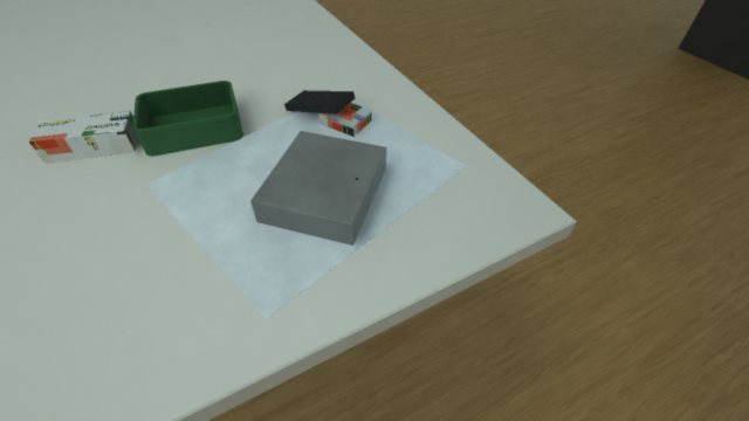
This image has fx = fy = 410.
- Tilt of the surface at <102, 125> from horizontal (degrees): 0
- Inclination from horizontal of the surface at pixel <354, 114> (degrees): 0
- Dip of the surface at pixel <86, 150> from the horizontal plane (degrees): 90
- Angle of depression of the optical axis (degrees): 47
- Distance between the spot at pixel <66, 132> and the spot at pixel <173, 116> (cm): 12.8
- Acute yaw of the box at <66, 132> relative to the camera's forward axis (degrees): 77
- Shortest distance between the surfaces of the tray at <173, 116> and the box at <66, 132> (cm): 0.7
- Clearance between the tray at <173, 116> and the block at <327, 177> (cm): 9.1
